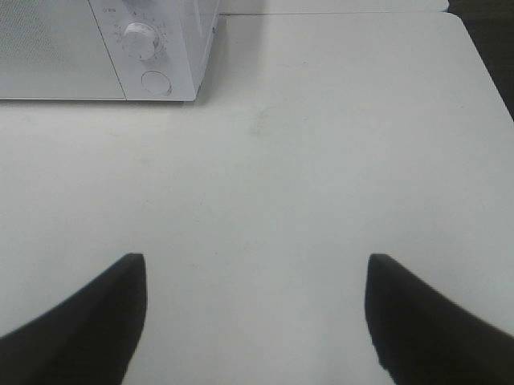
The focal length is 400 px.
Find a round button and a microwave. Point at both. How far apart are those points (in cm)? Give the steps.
Round button: at (156, 82), depth ≈ 50.2 cm
Microwave: at (115, 50), depth ≈ 47.0 cm
Offset across the image ≈ 4.9 cm
Depth offset = 50.2 − 47.0 = 3.2 cm
Distance = √(offset across the image² + depth offset²) = √(4.9² + 3.2²) = 5.9 cm
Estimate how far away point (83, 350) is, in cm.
7.7
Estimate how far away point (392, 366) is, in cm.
10.3
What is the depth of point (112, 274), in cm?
10.0
